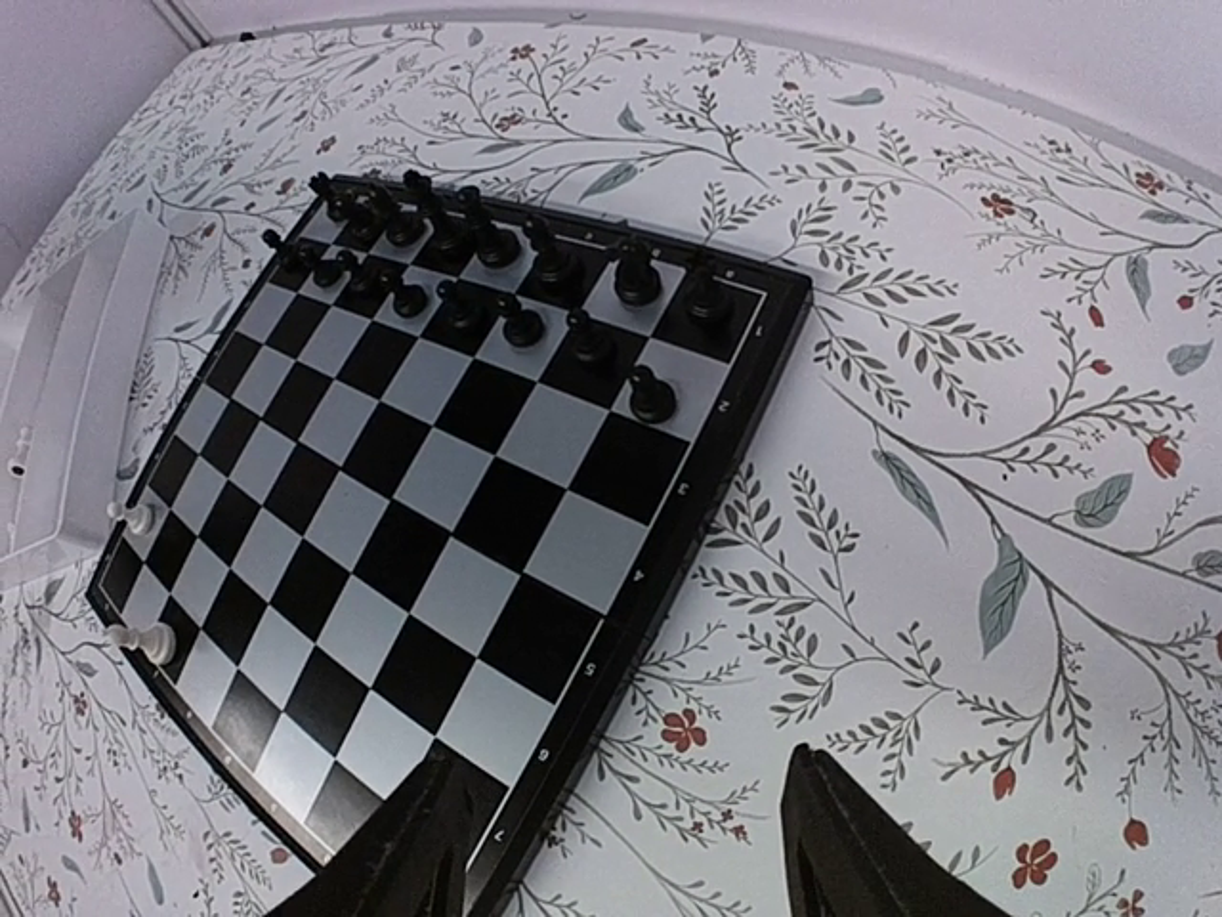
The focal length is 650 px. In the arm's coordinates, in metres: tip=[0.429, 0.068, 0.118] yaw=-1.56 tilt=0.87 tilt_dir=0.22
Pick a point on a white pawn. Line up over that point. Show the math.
White pawn: at (155, 640)
Where the gripper would land: (704, 749)
Error right in the picture: about -0.235 m
Error up in the picture: about 0.030 m
Picture right, in the arm's axes = (cos(yaw), sin(yaw)) = (cos(-1.56), sin(-1.56)) = (0.011, -1.000)
Picture up, in the arm's axes = (-sin(yaw), cos(yaw)) = (1.000, 0.011)
Move = error right * picture right + error up * picture up = -0.235 * (0.011, -1.000) + 0.030 * (1.000, 0.011) = (0.027, 0.235) m
Target = tip + move = (0.429, 0.068) + (0.027, 0.235) = (0.456, 0.303) m
Length of the move = sqrt(0.027^2 + 0.235^2) = 0.237 m
Lined up to begin with (within 0.02 m)? 0.237 >= 0.02, so no
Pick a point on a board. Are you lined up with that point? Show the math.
Board: at (426, 535)
Where the gripper would land: (704, 749)
Error right in the picture: about -0.094 m
Error up in the picture: about 0.075 m
Picture right, in the arm's axes = (cos(yaw), sin(yaw)) = (cos(-1.56), sin(-1.56)) = (0.011, -1.000)
Picture up, in the arm's axes = (-sin(yaw), cos(yaw)) = (1.000, 0.011)
Move = error right * picture right + error up * picture up = -0.094 * (0.011, -1.000) + 0.075 * (1.000, 0.011) = (0.074, 0.095) m
Target = tip + move = (0.429, 0.068) + (0.074, 0.095) = (0.503, 0.163) m
Length of the move = sqrt(0.074^2 + 0.095^2) = 0.120 m
Lined up (within 0.02 m)? 0.120 >= 0.02, so no
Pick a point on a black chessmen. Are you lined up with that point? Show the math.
Black chessmen: at (499, 247)
Where the gripper would land: (704, 749)
Error right in the picture: about -0.070 m
Error up in the picture: about 0.195 m
Picture right, in the arm's axes = (cos(yaw), sin(yaw)) = (cos(-1.56), sin(-1.56)) = (0.011, -1.000)
Picture up, in the arm's axes = (-sin(yaw), cos(yaw)) = (1.000, 0.011)
Move = error right * picture right + error up * picture up = -0.070 * (0.011, -1.000) + 0.195 * (1.000, 0.011) = (0.194, 0.072) m
Target = tip + move = (0.429, 0.068) + (0.194, 0.072) = (0.623, 0.140) m
Length of the move = sqrt(0.194^2 + 0.072^2) = 0.207 m
Lined up (within 0.02 m)? 0.207 >= 0.02, so no
